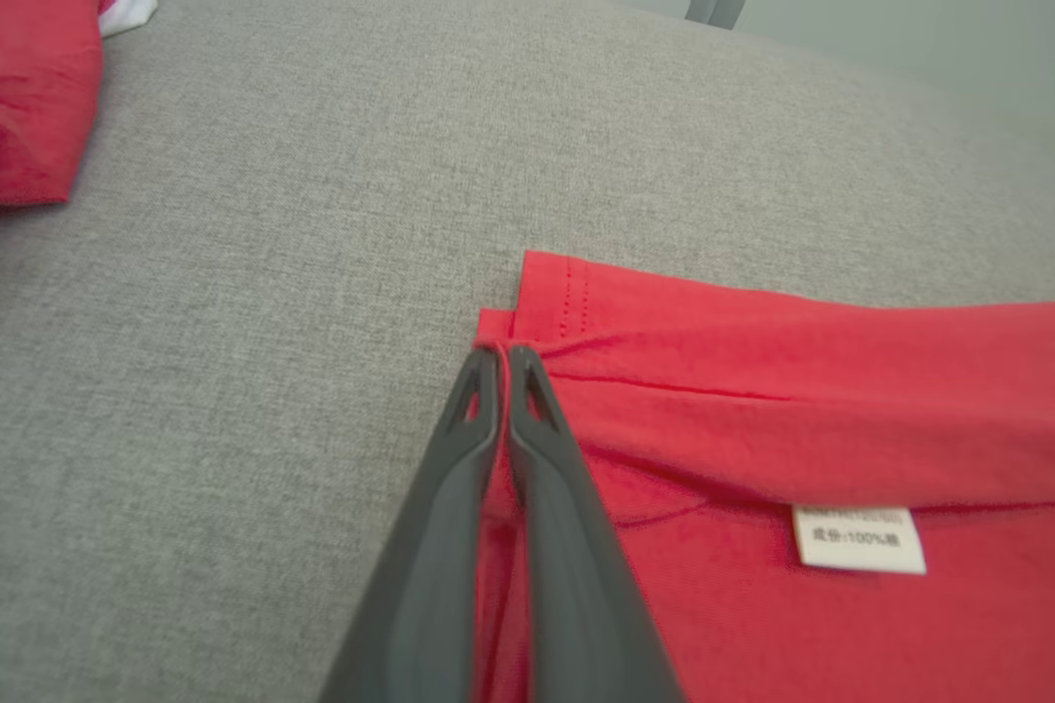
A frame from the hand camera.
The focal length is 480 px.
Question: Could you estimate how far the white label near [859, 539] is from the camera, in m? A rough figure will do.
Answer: It's 0.11 m away.

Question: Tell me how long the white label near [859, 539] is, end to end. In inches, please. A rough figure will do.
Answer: 1 in.

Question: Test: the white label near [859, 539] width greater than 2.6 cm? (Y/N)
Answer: N

